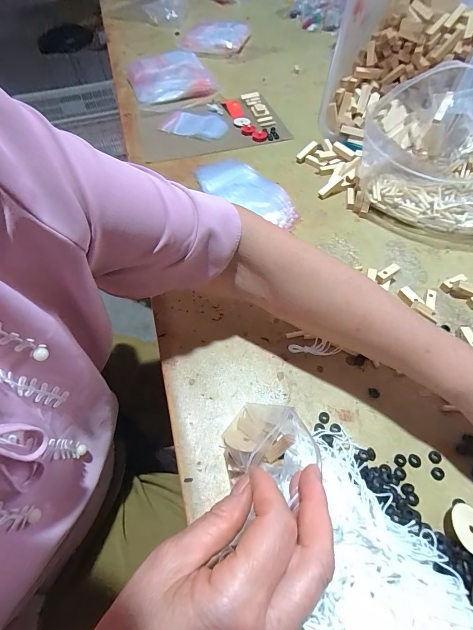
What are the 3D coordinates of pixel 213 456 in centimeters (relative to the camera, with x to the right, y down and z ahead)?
(-2.1, 12.8, 29.0)

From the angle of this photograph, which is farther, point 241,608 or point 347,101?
point 347,101

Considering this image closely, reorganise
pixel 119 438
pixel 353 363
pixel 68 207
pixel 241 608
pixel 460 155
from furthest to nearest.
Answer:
pixel 460 155, pixel 119 438, pixel 353 363, pixel 68 207, pixel 241 608

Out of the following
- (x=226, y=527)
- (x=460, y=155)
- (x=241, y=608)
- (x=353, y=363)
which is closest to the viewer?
(x=241, y=608)

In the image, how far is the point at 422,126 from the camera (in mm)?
494

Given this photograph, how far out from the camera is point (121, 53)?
0.88 m

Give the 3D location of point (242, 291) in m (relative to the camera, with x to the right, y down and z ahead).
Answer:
(0.006, -0.023, 0.311)

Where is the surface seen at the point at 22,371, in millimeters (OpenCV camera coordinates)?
(-162, 43, 242)

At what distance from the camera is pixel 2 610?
234mm

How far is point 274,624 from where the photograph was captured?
0.14 metres

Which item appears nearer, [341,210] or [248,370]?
[248,370]

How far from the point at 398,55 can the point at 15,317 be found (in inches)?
27.17

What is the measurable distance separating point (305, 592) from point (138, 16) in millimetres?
1509

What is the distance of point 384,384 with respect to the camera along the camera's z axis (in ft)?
1.07

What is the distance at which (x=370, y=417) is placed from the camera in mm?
310

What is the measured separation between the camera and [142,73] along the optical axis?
0.73m

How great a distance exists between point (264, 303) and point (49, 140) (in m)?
0.20

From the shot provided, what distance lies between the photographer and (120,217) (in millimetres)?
224

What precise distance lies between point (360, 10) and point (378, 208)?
11.90 inches

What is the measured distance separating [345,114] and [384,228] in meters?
0.23

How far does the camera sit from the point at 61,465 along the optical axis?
274 millimetres

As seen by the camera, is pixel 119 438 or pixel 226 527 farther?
pixel 119 438

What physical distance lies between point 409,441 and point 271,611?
0.696ft
